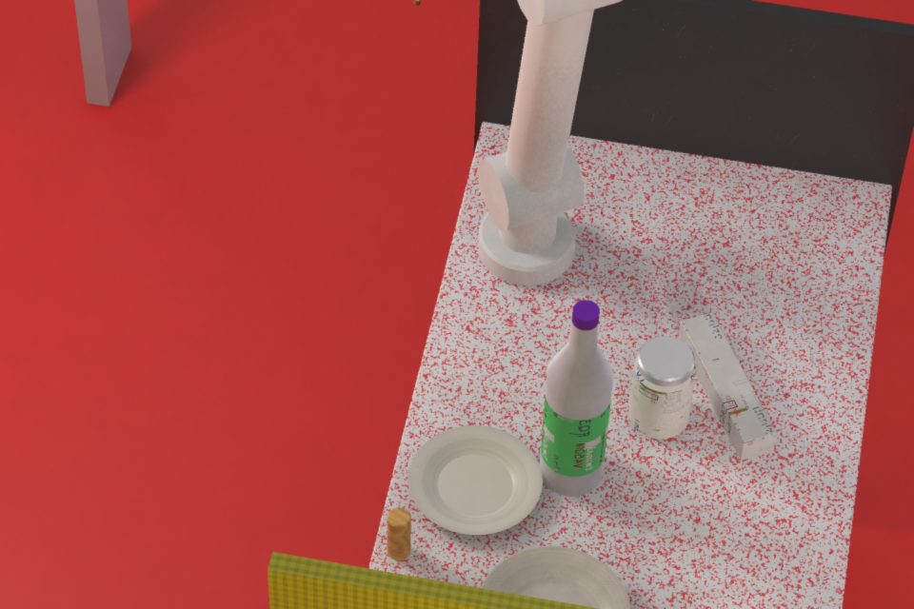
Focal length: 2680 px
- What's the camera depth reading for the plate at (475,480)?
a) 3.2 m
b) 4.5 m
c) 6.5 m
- a
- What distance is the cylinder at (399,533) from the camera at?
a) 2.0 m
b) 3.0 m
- b
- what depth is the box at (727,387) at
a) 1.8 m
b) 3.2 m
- b
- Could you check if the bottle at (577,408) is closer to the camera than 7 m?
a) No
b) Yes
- b
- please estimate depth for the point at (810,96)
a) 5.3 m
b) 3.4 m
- b
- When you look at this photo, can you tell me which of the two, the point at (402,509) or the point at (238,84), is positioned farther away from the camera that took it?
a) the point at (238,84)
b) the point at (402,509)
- a
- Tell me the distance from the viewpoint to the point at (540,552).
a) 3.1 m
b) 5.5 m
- a
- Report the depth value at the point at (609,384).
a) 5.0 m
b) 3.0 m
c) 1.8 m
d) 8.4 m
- b
